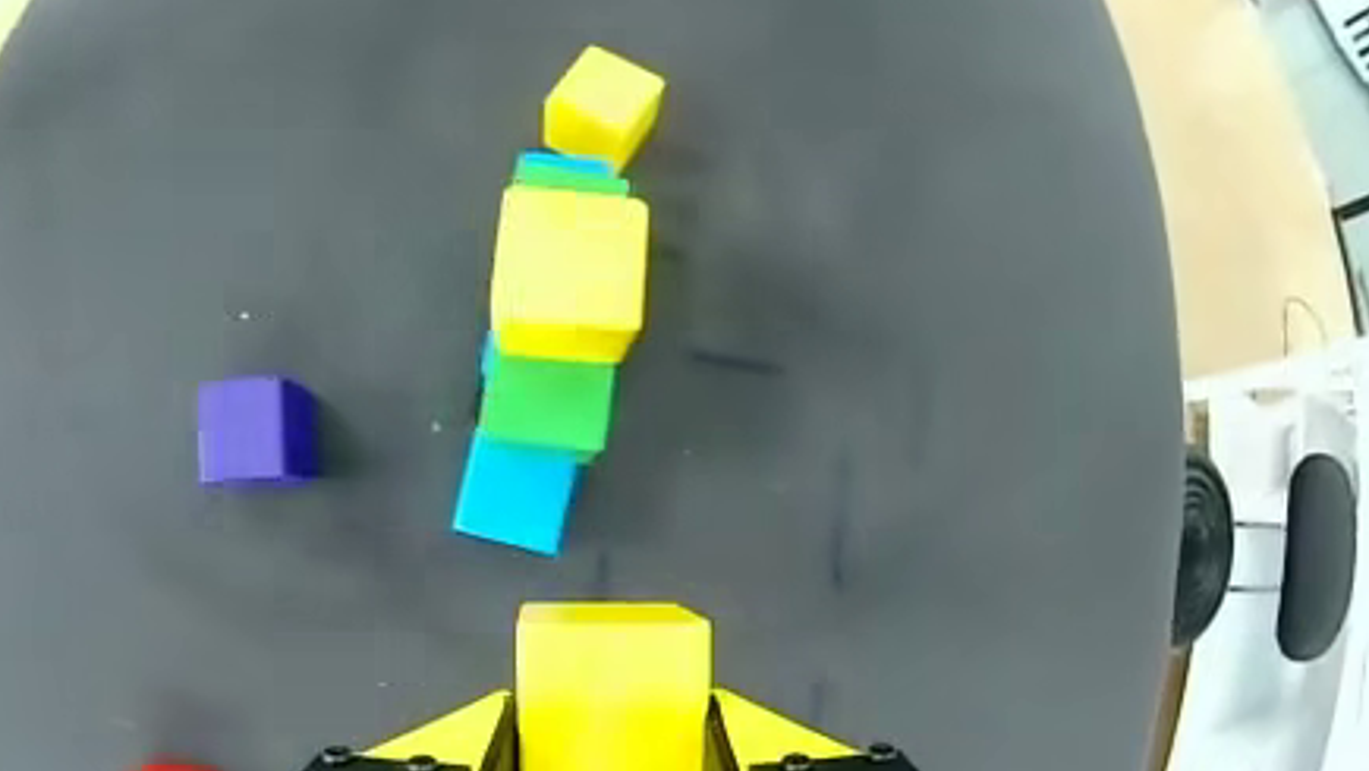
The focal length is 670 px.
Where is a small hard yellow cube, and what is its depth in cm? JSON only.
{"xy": [608, 671], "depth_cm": 10.2}
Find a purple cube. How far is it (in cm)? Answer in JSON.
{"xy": [259, 426], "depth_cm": 17.3}
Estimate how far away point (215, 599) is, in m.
0.193
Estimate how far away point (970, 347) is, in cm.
24.3
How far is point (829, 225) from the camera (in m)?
0.238
